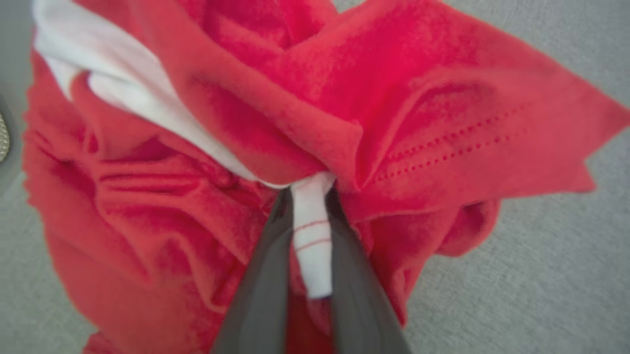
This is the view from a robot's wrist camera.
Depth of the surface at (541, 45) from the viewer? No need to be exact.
116 mm, roughly.

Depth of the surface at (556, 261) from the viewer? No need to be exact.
96 mm, roughly.

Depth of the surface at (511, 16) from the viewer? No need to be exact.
120 mm, roughly.

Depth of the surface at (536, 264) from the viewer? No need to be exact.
96 mm, roughly.

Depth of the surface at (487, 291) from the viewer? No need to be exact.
94 mm, roughly.

